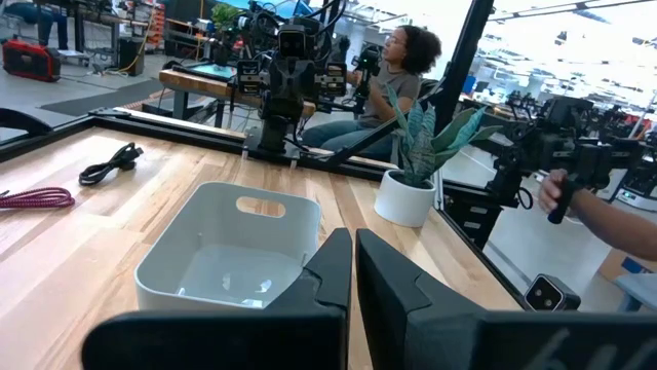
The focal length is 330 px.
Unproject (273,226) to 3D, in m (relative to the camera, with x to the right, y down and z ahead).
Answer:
(-0.070, 0.048, 0.405)

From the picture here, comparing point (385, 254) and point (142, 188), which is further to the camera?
point (142, 188)

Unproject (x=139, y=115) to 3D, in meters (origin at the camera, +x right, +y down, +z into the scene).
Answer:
(-0.444, -0.166, 0.764)

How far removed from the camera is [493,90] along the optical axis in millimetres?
4199

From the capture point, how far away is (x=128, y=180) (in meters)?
0.506

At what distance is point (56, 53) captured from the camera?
3.582 metres

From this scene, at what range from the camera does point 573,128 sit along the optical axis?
2.316 ft

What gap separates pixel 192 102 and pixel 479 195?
180.2 cm

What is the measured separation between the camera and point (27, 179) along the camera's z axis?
1.447 feet

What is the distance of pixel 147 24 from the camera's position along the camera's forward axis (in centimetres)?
430.7

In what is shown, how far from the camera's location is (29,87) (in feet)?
10.649

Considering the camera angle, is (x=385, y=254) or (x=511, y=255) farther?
(x=511, y=255)

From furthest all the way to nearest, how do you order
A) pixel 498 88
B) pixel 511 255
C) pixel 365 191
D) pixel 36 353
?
pixel 498 88
pixel 511 255
pixel 365 191
pixel 36 353

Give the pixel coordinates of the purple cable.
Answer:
(37,197)

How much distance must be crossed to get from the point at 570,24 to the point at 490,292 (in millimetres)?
4620

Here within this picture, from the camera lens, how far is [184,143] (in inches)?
28.06

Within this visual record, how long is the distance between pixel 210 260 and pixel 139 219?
12.2 centimetres

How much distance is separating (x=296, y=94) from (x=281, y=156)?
168mm

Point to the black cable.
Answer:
(109, 162)
